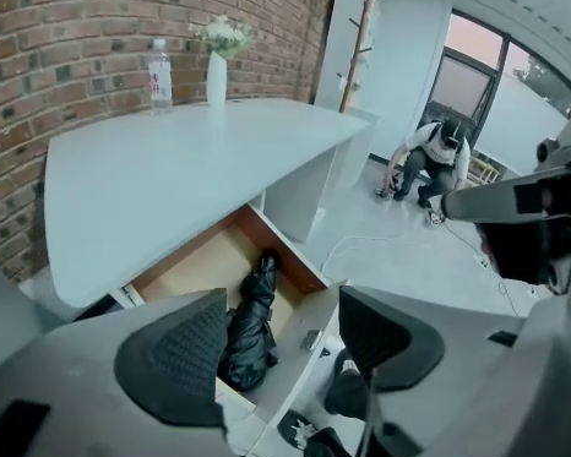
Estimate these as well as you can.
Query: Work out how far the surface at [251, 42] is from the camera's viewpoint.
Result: 62.0 cm
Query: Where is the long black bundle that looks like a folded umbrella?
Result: It is lying in the open drawer under the white desk.
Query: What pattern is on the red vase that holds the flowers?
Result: The vase is white, not red, and looks plain.
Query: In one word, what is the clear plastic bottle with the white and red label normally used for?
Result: Drinking
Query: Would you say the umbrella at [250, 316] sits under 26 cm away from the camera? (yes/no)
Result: No
